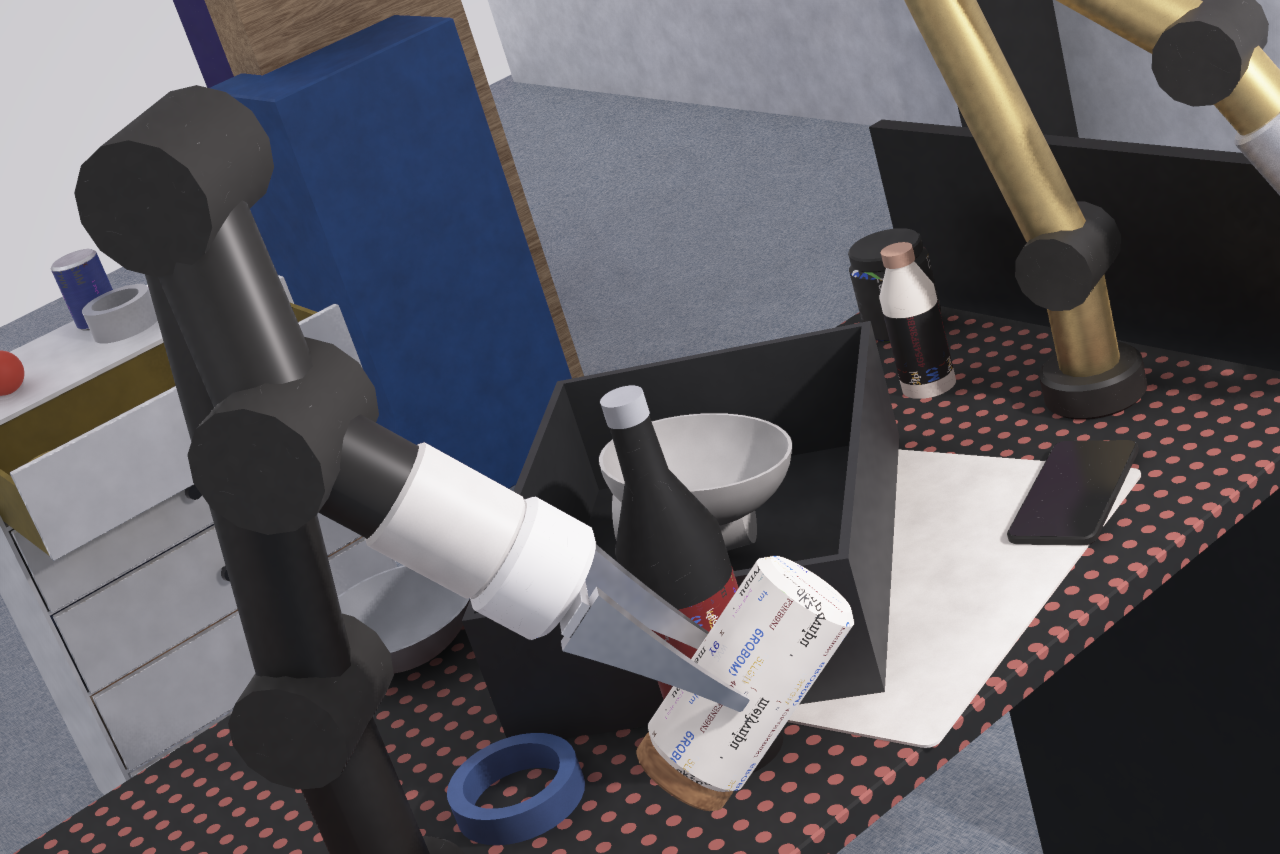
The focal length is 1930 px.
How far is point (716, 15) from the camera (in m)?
5.480
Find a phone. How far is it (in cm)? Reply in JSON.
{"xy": [1073, 493], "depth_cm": 159.6}
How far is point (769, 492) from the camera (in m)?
1.545
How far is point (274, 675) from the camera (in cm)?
123.4
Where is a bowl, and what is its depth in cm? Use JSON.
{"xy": [717, 460], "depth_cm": 164.7}
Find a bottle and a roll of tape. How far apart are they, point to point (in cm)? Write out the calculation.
Bottle: pixel (914, 325), depth: about 180.8 cm
Roll of tape: pixel (528, 811), depth: about 139.8 cm
Difference in the image plane: about 50.4 cm
Depth difference = 180.8 - 139.8 = 41.0 cm
Distance = sqrt(difference in the image plane^2 + depth difference^2) = sqrt(50.4^2 + 41.0^2) = 65.0 cm
